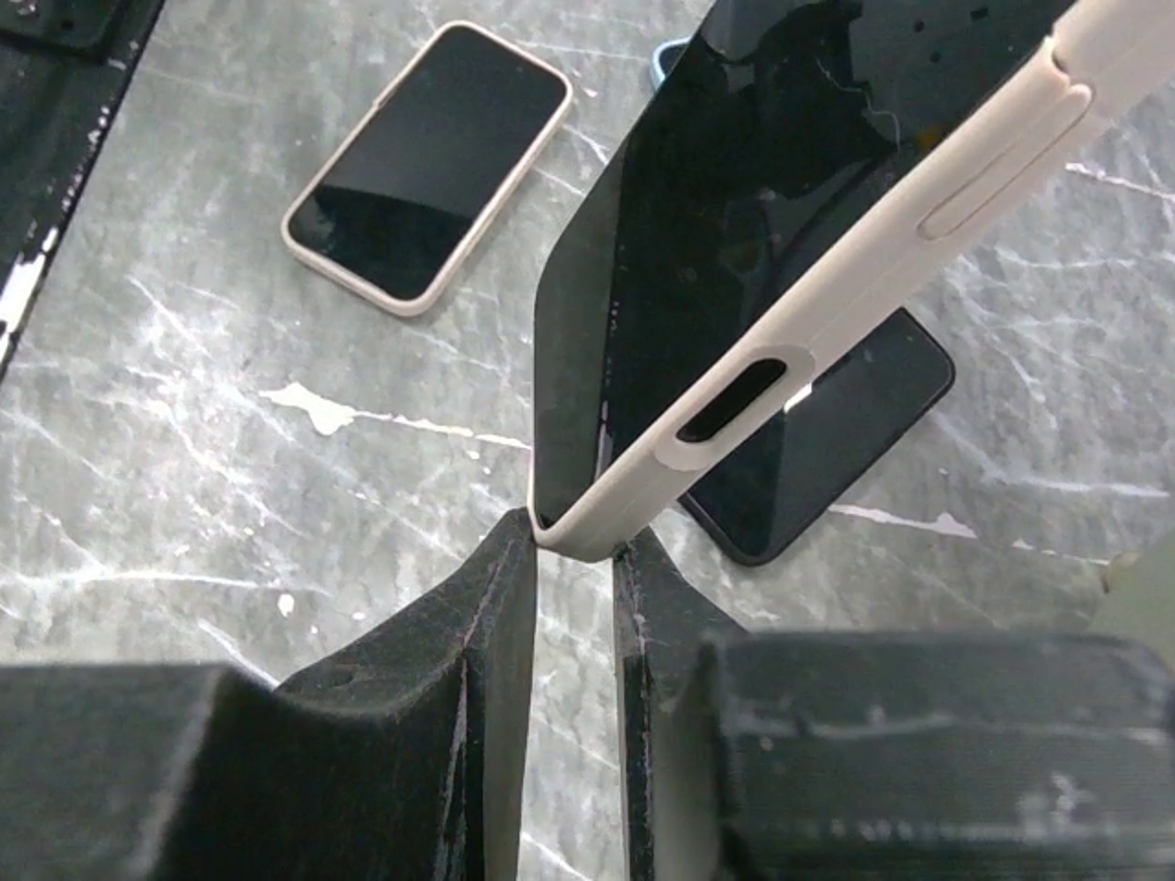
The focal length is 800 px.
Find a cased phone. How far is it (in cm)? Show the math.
Pixel: (399, 202)
Endpoints: (363, 119), (495, 212)
Apparent size = √((495 − 363)² + (212 − 119)²) = 161 px
Real size ≈ 7.6 cm
Depth = focal length × real size / apparent size = 800 × 7.6 / 161 = 37.8 cm
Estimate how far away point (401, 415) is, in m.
0.346
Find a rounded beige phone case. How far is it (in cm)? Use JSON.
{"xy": [404, 307], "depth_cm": 35.0}
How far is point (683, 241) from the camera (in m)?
0.114
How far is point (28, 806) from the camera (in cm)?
3.0
